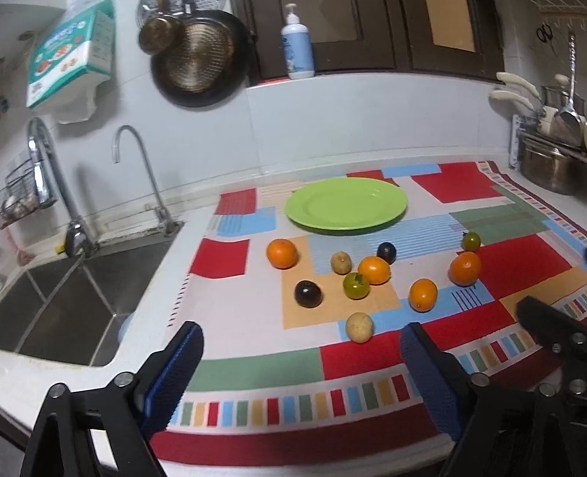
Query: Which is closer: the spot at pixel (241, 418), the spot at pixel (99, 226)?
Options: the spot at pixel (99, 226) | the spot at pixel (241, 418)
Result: the spot at pixel (241, 418)
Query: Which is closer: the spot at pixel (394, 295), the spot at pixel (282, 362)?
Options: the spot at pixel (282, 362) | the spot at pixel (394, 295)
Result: the spot at pixel (282, 362)
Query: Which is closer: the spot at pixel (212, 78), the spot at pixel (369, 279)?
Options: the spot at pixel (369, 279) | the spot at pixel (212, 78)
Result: the spot at pixel (369, 279)
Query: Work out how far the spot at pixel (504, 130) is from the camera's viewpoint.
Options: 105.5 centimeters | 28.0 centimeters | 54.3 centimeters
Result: 54.3 centimeters
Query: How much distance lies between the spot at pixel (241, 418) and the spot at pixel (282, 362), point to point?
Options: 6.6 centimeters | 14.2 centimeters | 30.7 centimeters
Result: 6.6 centimeters
